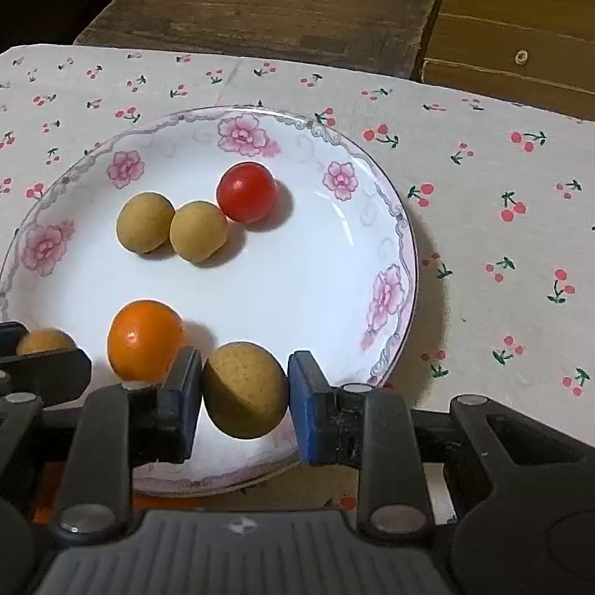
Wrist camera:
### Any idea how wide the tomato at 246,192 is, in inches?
Approximately 1.1 inches.

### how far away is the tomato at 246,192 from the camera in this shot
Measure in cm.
The depth is 24.1 centimeters.

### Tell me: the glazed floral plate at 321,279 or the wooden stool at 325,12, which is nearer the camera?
The glazed floral plate sits closer.

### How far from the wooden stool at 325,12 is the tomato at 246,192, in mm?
My estimate is 204 millimeters.

